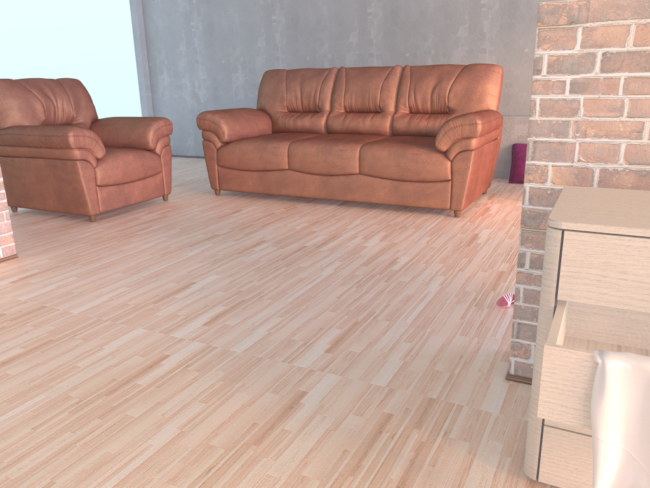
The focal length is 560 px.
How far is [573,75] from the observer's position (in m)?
1.41

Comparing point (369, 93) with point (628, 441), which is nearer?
point (628, 441)

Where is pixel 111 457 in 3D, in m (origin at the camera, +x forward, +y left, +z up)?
(1.39, 0.53, -0.53)

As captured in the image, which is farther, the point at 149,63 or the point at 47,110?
the point at 149,63

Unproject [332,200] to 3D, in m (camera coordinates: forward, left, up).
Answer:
(4.22, -0.06, 0.33)

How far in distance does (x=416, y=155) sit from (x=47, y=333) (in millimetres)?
2397

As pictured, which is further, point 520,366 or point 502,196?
point 502,196

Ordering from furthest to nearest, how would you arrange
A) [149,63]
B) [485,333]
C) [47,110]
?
1. [149,63]
2. [47,110]
3. [485,333]

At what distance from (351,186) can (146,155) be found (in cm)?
149

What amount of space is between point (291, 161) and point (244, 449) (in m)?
2.86

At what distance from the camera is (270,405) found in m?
1.60

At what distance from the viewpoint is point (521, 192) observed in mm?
4376

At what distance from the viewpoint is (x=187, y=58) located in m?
6.34

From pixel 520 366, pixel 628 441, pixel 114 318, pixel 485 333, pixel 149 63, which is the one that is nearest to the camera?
pixel 628 441

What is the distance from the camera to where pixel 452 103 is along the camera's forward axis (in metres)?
4.12

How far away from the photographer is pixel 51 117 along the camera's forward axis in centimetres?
406

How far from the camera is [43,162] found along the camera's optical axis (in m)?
3.66

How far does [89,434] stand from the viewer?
148 cm

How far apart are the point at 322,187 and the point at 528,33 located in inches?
90.8

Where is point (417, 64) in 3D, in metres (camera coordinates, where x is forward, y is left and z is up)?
(5.20, -0.85, 1.66)

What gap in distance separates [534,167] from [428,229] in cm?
188

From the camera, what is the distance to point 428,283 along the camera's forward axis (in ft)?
8.20

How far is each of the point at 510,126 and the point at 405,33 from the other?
131 cm
